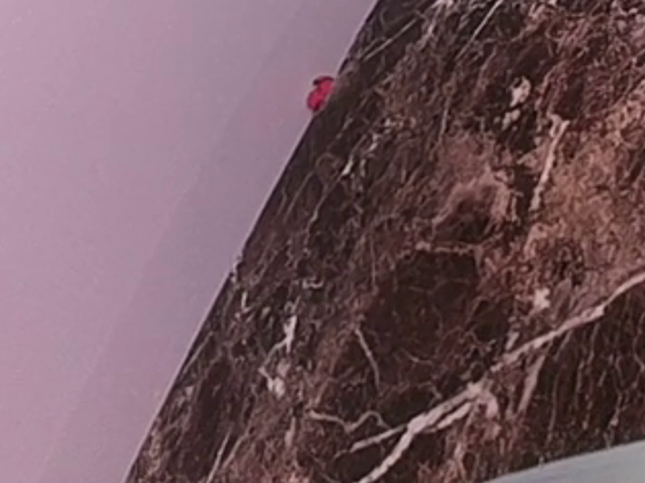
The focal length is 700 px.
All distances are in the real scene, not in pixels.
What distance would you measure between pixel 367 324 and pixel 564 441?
0.382 feet

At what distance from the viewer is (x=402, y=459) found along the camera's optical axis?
0.253 meters

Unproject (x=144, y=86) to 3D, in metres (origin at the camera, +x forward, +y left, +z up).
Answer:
(0.421, 0.112, 0.093)

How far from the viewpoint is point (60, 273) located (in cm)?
40.4

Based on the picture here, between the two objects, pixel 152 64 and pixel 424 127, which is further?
pixel 152 64

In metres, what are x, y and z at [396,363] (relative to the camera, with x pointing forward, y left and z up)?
(0.280, -0.029, -0.049)

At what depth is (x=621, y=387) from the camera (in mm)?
200

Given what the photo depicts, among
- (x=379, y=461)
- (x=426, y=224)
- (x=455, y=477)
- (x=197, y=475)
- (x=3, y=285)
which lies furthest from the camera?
(x=3, y=285)

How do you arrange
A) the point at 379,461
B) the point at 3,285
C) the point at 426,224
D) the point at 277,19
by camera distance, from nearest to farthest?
the point at 379,461 < the point at 426,224 < the point at 3,285 < the point at 277,19

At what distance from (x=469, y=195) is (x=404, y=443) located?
10.9 cm

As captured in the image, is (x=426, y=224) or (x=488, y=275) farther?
(x=426, y=224)

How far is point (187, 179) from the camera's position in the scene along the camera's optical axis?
0.442m

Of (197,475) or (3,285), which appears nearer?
(197,475)

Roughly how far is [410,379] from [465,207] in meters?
0.078

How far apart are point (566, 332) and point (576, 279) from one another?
0.066ft

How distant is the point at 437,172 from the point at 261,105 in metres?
0.183

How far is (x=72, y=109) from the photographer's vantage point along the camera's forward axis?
1.304 feet

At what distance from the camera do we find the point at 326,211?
1.230 ft

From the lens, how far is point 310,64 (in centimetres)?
48.2

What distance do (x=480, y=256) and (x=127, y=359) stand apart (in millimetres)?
251

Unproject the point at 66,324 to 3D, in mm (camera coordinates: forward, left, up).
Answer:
(408, 155, -53)

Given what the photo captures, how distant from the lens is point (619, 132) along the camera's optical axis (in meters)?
0.248

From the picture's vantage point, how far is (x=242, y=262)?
418 millimetres
